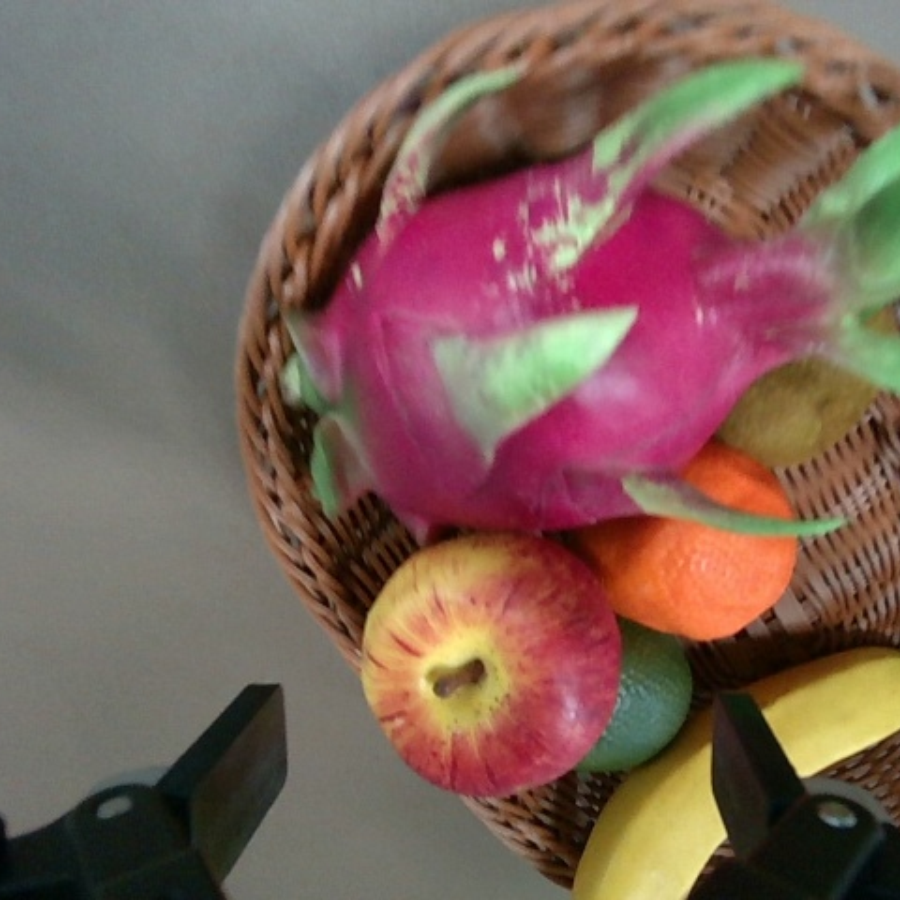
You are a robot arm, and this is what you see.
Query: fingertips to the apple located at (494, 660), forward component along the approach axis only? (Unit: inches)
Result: 0.9 in
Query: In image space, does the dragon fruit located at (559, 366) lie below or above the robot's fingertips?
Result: above
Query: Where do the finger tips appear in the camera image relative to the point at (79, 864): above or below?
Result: above
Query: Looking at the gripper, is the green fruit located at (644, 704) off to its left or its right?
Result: right
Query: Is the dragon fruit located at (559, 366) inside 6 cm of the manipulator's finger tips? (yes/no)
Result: no
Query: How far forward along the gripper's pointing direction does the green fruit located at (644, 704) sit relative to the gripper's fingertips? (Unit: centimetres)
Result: 8.6 cm
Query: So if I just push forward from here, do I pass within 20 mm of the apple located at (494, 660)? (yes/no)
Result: yes
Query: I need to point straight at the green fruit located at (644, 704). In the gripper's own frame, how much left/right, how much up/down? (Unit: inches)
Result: right: 1.7 in, then down: 1.2 in
